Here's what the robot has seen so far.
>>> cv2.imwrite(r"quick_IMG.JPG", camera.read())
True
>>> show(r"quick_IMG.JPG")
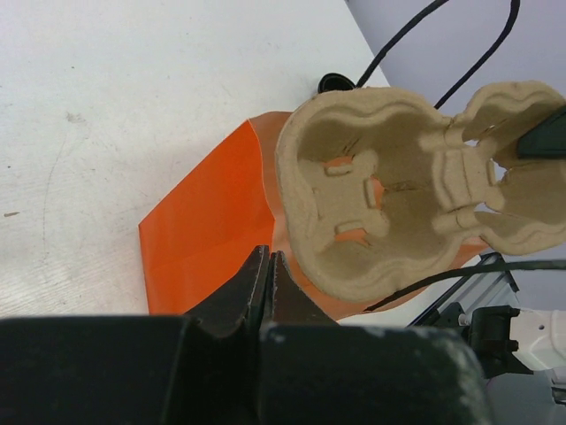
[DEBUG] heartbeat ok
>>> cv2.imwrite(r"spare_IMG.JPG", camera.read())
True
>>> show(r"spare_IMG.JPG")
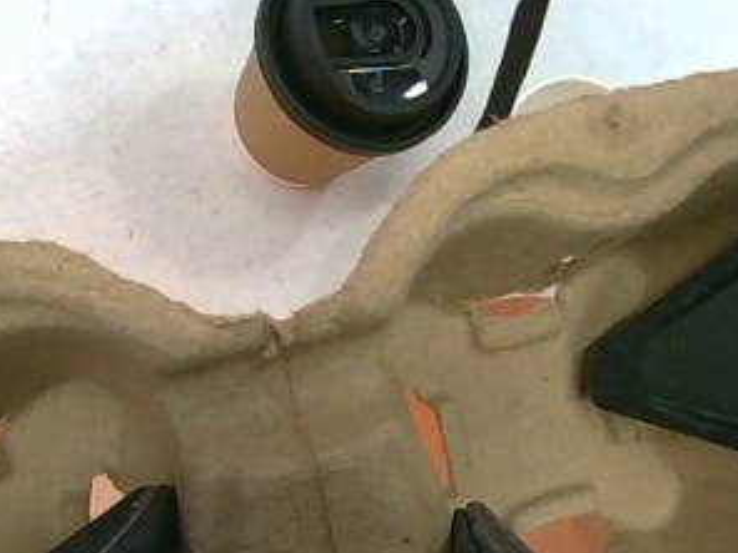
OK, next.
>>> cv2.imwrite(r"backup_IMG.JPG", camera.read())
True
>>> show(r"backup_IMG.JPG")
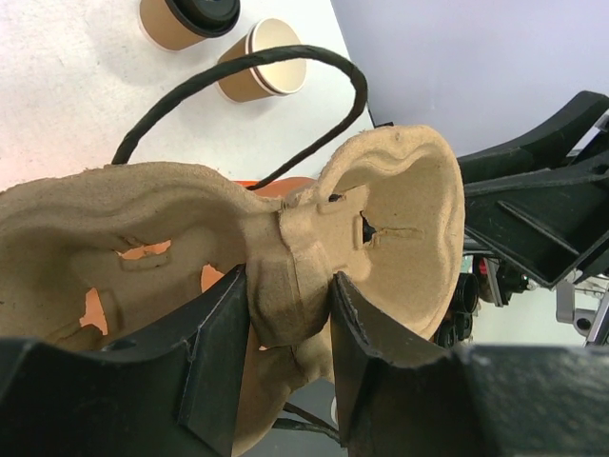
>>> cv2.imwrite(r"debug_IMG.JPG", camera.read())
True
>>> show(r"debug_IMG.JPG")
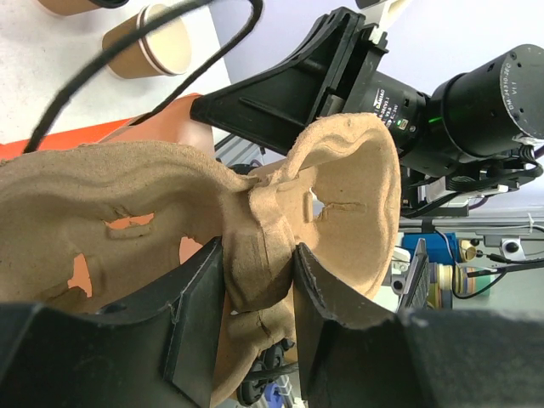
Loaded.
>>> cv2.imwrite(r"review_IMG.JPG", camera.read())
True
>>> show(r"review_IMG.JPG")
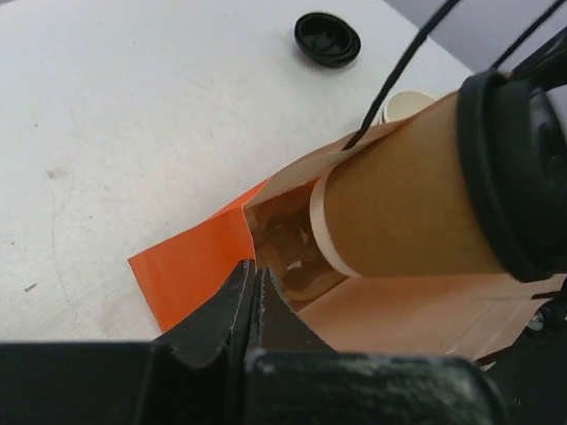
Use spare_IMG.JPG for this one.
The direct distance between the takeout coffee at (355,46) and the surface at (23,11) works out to 16cm.
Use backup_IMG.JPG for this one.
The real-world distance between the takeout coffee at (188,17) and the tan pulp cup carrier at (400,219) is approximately 32cm.
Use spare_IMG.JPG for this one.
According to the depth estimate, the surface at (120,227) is 44cm from the camera.
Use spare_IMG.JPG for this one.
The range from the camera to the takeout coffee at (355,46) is 39cm.
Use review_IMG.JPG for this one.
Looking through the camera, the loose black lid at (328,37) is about 62cm away.
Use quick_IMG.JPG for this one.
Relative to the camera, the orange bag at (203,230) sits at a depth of 25cm.
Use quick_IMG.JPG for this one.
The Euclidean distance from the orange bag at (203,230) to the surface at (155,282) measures 12cm.
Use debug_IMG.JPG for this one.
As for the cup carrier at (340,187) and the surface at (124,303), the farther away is the cup carrier at (340,187).
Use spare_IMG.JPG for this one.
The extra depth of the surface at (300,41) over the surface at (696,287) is 21cm.
